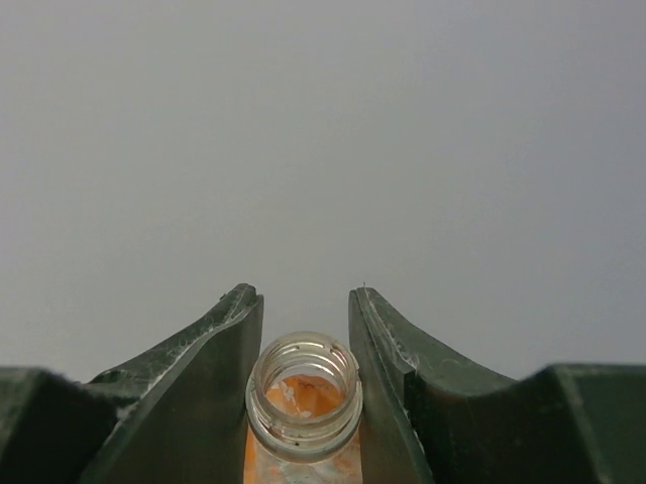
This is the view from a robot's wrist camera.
- How far from the camera would you say the surface at column 329, row 140 is? Round it.
- around 14 inches
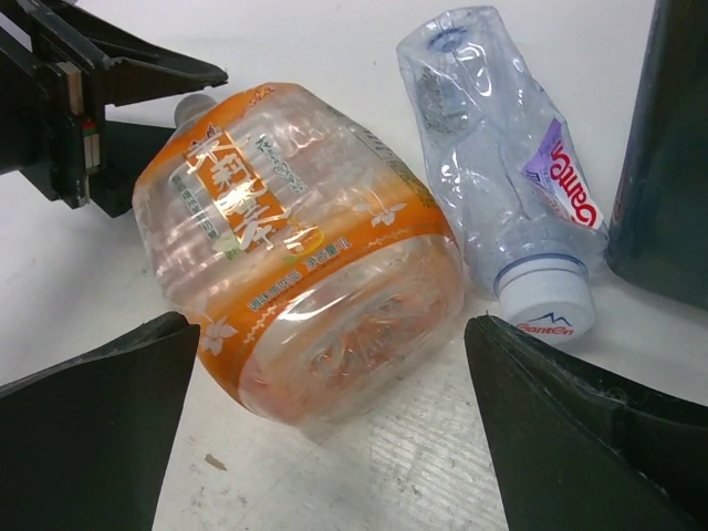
- How far from the camera would you say the surface at column 676, row 259 is? Round it.
- around 6 inches
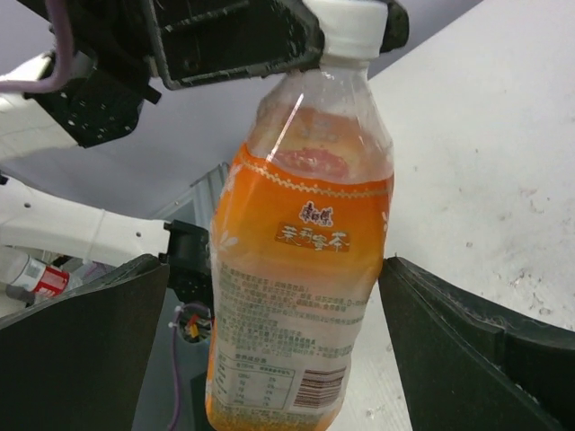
- How far from the camera would you say the surface at column 128, row 303 is? Round it.
- around 4 inches
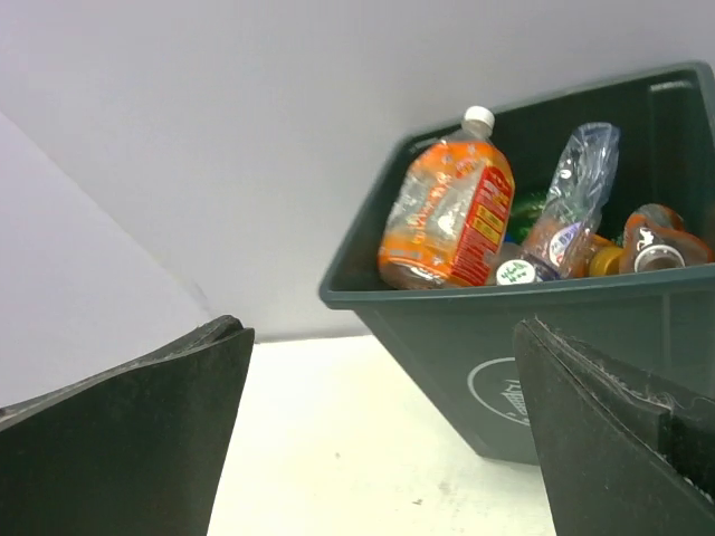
- How far from the camera would you say the surface at column 661, row 125 is? Round it.
- around 17 inches
